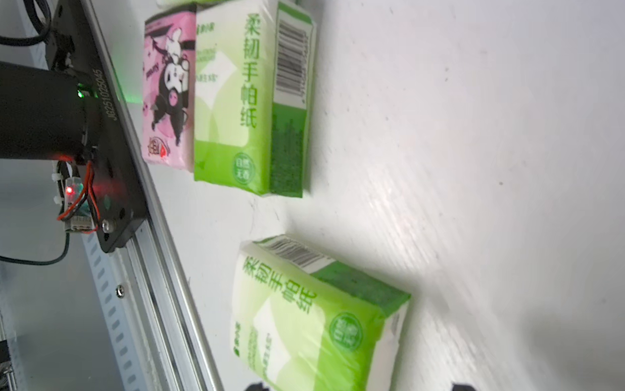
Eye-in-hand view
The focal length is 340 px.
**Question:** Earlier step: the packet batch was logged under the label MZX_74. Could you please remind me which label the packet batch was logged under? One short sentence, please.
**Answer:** The packet batch was logged under the label MZX_74.

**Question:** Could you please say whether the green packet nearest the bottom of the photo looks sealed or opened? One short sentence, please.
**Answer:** It looks sealed.

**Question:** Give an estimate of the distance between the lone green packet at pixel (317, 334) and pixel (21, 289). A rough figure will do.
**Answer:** Approximately 532 mm

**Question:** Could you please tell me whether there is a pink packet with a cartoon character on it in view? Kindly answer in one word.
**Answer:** Yes

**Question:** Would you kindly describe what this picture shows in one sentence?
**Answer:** Several small wrapped packets rest on a white surface, with black equipment, wires and a metal rail along the left side.

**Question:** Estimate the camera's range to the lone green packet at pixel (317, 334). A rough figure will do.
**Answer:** Approximately 122 mm

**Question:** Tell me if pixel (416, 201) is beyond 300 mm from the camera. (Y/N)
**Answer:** N

